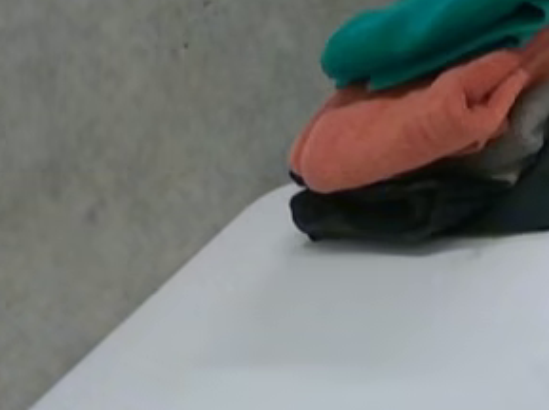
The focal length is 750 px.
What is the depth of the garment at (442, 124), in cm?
56.7
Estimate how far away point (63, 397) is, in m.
0.64
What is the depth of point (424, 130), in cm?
53.5
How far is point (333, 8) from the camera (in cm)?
117.9
